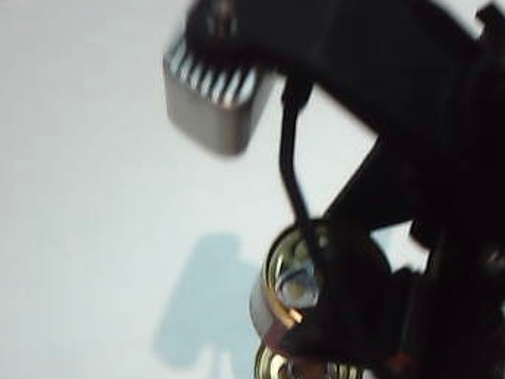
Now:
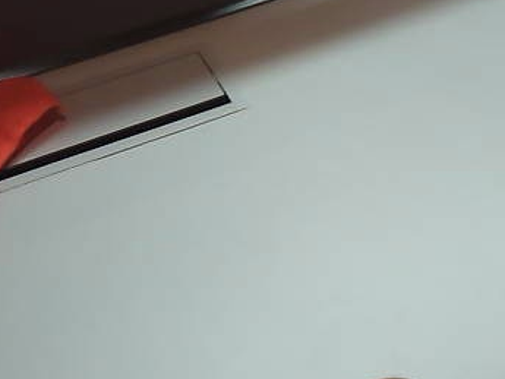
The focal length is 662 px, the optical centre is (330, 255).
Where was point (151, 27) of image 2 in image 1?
out of view
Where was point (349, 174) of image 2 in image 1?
hidden
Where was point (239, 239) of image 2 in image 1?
[131, 117]
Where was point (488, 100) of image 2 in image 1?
out of view
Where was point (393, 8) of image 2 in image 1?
out of view
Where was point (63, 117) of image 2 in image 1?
out of view
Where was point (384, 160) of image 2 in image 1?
hidden
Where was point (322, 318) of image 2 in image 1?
[228, 213]
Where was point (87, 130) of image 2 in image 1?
out of view
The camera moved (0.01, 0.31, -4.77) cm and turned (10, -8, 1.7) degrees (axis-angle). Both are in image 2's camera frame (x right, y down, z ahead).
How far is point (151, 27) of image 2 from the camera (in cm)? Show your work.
In image 1: out of view, so can't triangulate
Depth ≈ 71.1 cm
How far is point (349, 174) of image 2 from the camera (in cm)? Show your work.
In image 1: hidden, so can't triangulate
Depth ≈ 55.1 cm
